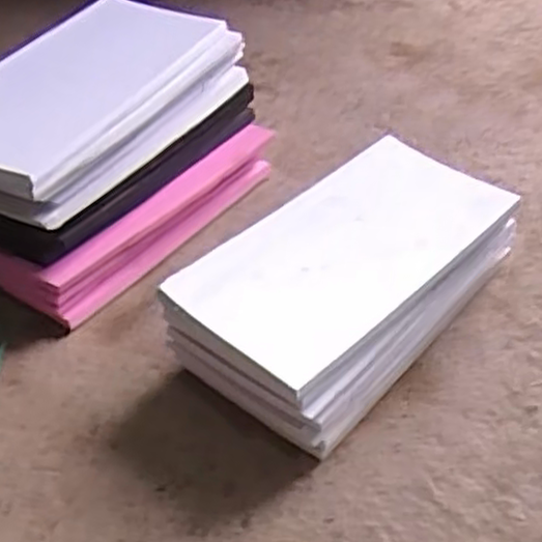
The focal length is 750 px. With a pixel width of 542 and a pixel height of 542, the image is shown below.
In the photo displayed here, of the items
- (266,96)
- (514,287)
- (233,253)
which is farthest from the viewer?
(266,96)

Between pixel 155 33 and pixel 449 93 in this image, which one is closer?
pixel 155 33

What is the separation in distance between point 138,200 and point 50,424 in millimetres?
220

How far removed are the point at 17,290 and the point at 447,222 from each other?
386 mm

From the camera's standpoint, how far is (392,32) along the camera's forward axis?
1.064 meters

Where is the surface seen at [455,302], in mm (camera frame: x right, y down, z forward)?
(158, 27, 636)

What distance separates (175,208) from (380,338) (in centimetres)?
27.9

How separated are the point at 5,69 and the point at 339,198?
0.309 m

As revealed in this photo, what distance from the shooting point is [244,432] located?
59.4 centimetres

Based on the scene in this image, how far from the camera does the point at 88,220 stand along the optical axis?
0.672 meters

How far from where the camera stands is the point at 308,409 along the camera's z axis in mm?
523

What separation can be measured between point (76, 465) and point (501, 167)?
0.542 meters

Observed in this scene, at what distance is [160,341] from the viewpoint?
2.158 feet

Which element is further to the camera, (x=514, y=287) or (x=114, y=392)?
(x=514, y=287)

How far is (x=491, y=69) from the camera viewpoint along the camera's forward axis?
3.251 feet

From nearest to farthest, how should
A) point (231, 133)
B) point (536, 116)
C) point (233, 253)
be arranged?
1. point (233, 253)
2. point (231, 133)
3. point (536, 116)

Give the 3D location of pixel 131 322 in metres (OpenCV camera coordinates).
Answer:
(-0.124, 0.047, 0.687)

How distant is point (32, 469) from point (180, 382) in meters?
0.127

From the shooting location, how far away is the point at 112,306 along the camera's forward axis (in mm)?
701

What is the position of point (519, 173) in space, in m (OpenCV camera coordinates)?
(0.277, -0.109, 0.823)

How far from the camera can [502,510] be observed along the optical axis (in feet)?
1.722

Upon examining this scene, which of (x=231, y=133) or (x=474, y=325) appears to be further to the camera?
(x=231, y=133)

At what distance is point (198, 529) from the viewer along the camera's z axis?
0.537m
